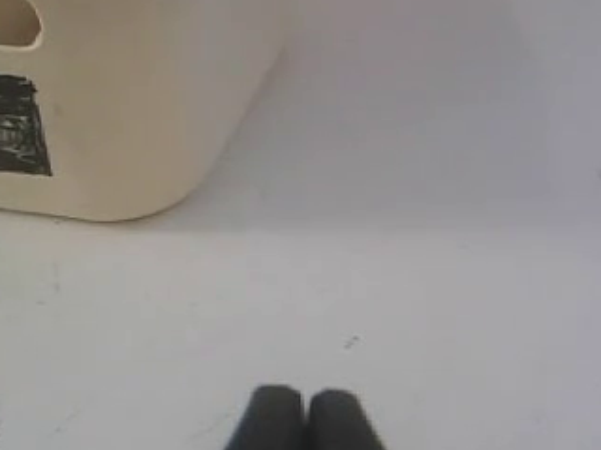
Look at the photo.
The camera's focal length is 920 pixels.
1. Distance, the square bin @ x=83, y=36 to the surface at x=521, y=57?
around 27.6 centimetres
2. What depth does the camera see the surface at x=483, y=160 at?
around 43.6 centimetres
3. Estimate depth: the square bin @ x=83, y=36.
around 34.0 centimetres
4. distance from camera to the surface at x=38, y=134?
around 37.4 centimetres
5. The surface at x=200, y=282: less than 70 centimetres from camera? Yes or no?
yes
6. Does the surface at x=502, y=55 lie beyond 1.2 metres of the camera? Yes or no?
no
